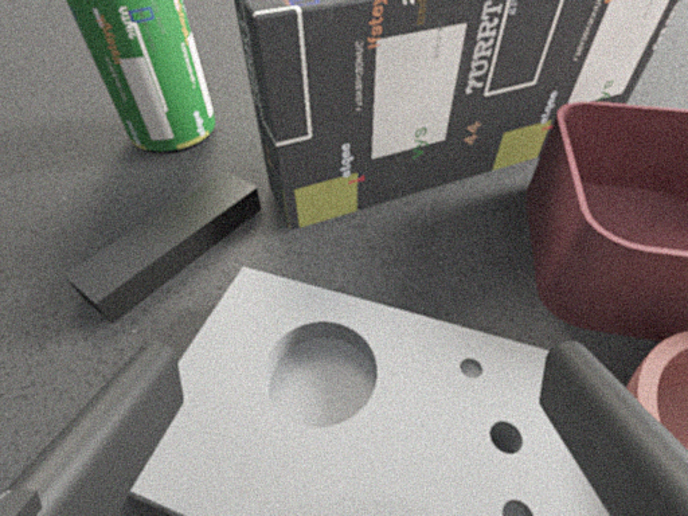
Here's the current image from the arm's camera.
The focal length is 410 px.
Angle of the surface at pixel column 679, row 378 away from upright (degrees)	16
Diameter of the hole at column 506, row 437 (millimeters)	10
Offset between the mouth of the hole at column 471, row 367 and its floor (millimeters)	4
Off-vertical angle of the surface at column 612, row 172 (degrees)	0
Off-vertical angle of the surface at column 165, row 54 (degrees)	0
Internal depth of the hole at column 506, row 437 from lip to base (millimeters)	15
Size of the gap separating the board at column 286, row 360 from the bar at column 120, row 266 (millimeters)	34
